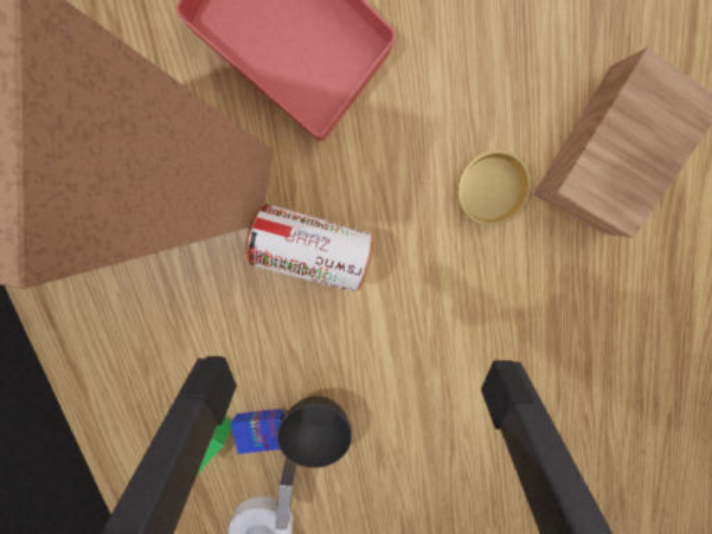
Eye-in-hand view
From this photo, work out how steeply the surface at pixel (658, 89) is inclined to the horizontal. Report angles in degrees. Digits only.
0
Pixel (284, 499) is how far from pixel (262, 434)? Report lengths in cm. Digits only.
8.1
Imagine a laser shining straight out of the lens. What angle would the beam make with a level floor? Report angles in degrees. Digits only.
77
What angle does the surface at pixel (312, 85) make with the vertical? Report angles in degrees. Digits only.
90
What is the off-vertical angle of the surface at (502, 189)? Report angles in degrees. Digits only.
90
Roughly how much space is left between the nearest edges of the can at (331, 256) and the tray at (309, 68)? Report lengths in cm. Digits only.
8.0
